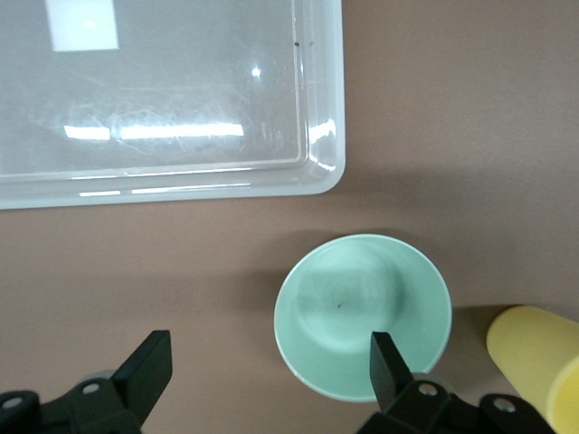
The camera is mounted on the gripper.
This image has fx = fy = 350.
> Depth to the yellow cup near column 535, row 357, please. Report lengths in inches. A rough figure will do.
9 inches
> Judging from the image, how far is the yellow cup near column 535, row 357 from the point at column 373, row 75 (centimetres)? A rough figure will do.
22 centimetres
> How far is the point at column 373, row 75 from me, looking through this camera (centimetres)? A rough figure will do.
25 centimetres
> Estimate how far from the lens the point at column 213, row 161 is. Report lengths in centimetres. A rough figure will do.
26 centimetres
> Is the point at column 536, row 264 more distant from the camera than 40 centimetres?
No
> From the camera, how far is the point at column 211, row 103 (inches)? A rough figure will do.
10 inches
